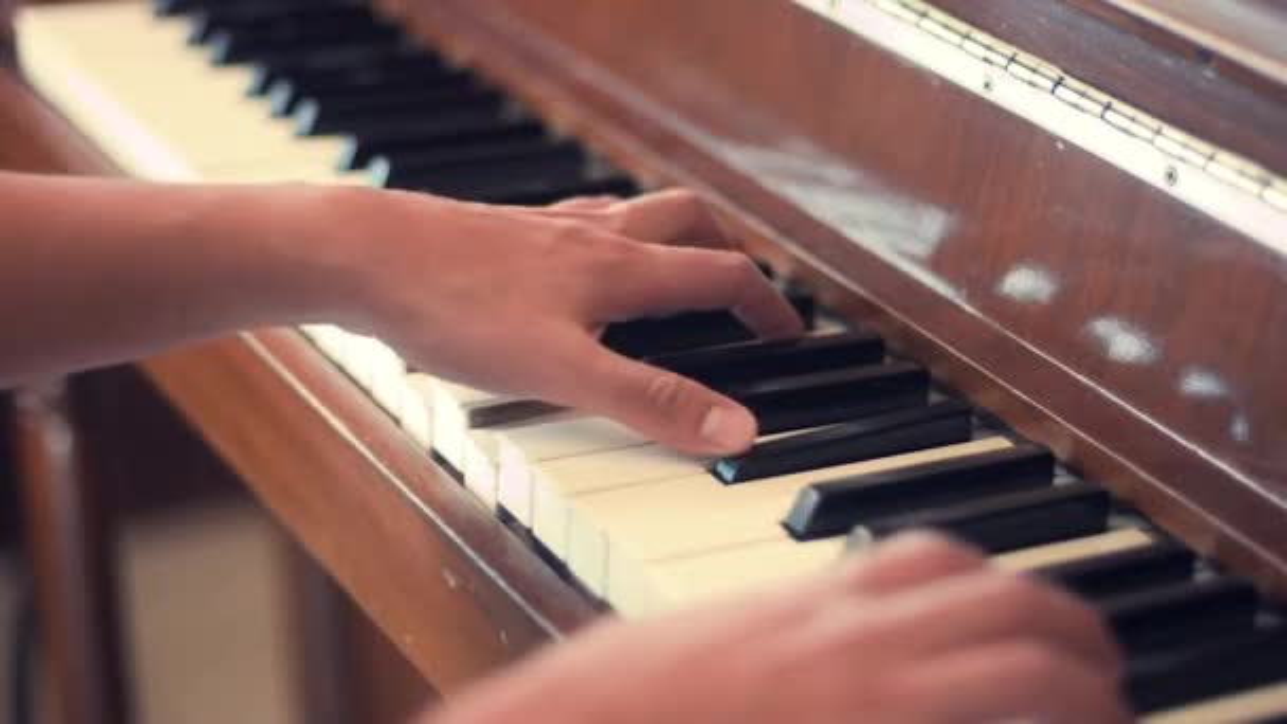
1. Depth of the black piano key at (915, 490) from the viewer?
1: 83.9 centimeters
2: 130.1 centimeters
1
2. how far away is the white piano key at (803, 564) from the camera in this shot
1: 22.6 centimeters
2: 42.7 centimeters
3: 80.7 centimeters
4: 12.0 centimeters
3
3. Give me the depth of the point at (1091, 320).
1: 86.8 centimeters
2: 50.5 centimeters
1
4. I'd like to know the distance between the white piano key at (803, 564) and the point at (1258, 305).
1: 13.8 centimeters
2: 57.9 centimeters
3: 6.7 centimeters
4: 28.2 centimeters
1
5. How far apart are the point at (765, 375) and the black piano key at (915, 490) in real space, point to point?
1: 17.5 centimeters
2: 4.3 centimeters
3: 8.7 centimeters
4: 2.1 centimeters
3
